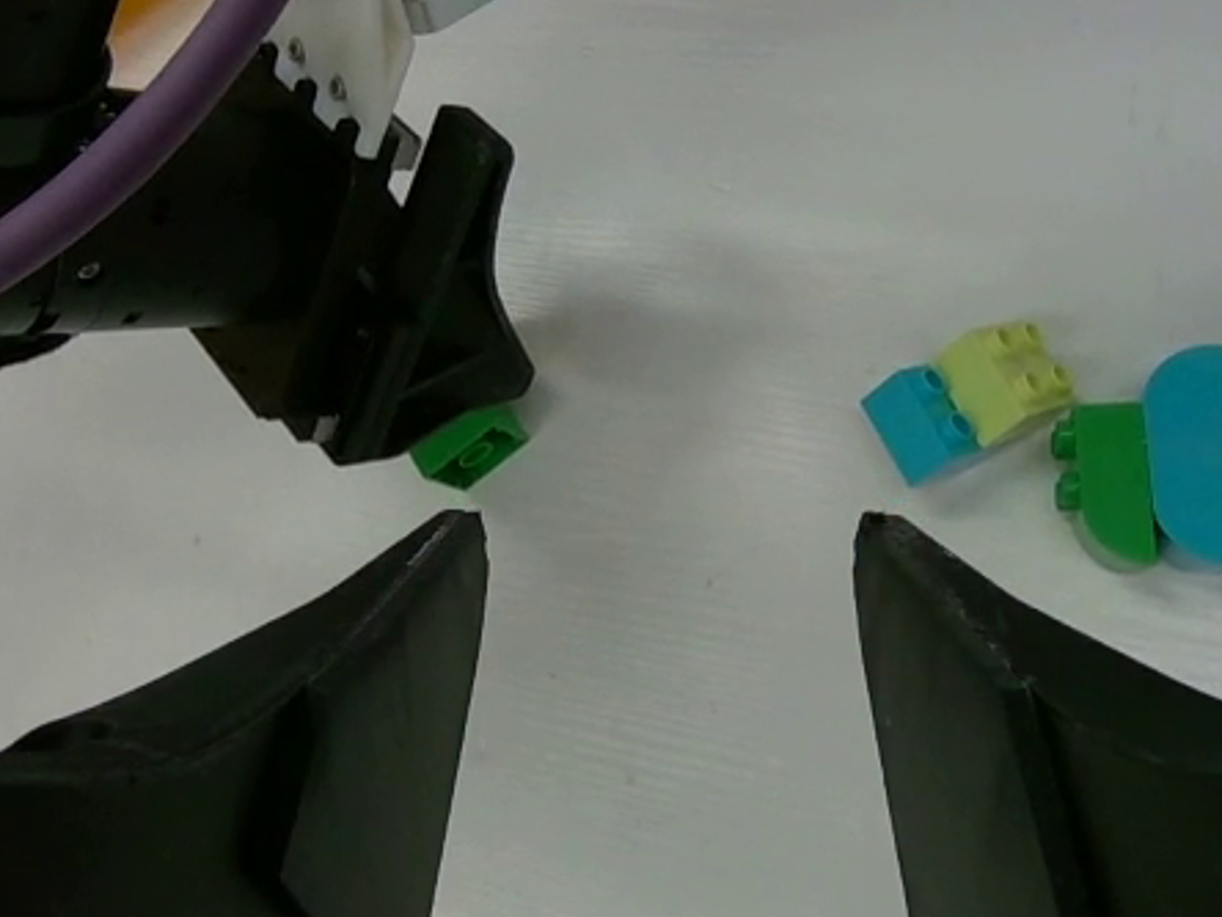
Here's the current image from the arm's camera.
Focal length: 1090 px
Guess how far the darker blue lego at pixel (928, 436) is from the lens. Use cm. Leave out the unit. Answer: 32.3
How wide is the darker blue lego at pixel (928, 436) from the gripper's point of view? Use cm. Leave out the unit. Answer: 2.5
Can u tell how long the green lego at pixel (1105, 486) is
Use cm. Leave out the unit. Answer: 4.4
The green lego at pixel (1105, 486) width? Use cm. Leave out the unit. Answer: 2.6
